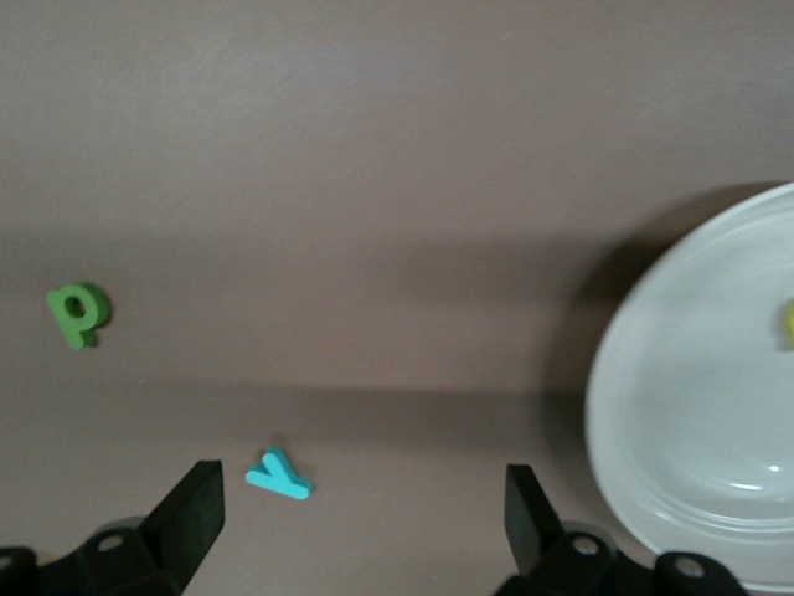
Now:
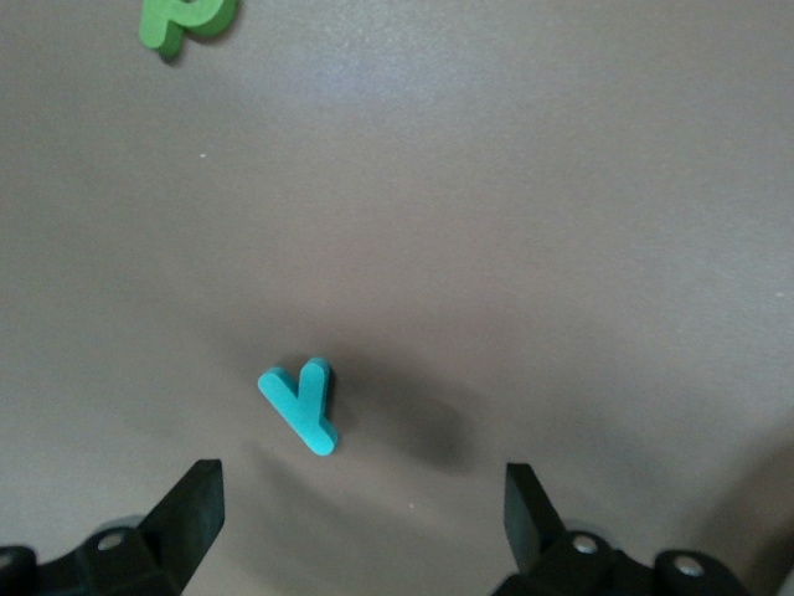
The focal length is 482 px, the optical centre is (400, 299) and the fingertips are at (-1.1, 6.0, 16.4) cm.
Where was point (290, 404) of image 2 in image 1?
[269, 480]
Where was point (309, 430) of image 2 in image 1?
[288, 488]
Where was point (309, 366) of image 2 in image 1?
[267, 457]
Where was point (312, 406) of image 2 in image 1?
[283, 476]
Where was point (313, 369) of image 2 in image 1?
[270, 457]
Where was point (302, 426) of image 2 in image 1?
[282, 488]
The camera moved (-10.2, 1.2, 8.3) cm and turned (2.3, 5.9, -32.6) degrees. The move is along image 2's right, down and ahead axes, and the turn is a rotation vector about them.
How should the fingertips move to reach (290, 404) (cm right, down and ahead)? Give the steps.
Same point in image 1: (269, 480)
Lens distortion: small
Corrected for the turn = (269, 480) rotated by (-2.3, -5.9, 32.6) degrees = (126, 390)
Shift in x = 126 - 290 = -164 px
Pixels from centre = 126 - 400 = -274 px
Depth = (focal length * move right - pixels from centre * move ahead) / shift = (482 * (-10.2) - (-274) * 8.3) / (-164) = (-4916.4 - (-2274.2)) / (-164) = -2642.2 / (-164) = 16.1 cm
Right of the camera = (x - centre x) * depth / focal length = (290 - 400) * 16.1 / 482 = -3.7 cm
Down from the camera = (y - centre y) * depth / focal length = (404 - 299) * 16.1 / 482 = 3.5 cm
Offset = (right, down, depth) - fingertips = (-3.7, 3.5, 16.1) - (-1.1, 6.0, 16.4) = (-2.6, -2.5, -0.3) cm
Would closing now pinch that exact spot? no
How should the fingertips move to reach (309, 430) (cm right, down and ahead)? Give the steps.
Same point in image 1: (288, 488)
Lens distortion: small
Corrected for the turn = (288, 488) rotated by (-2.3, -5.9, 32.6) degrees = (139, 408)
Shift in x = 139 - 309 = -170 px
Pixels from centre = 139 - 400 = -261 px
Depth = (focal length * move right - pixels from centre * move ahead) / shift = (482 * (-10.2) - (-261) * 8.3) / (-170) = (-4916.4 - (-2166.3)) / (-170) = -2750.1 / (-170) = 16.2 cm
Right of the camera = (x - centre x) * depth / focal length = (309 - 400) * 16.2 / 482 = -3.1 cm
Down from the camera = (y - centre y) * depth / focal length = (430 - 299) * 16.2 / 482 = 4.4 cm
Offset = (right, down, depth) - fingertips = (-3.1, 4.4, 16.2) - (-1.1, 6.0, 16.4) = (-2.0, -1.6, -0.2) cm
Would closing now pinch that exact spot? maybe
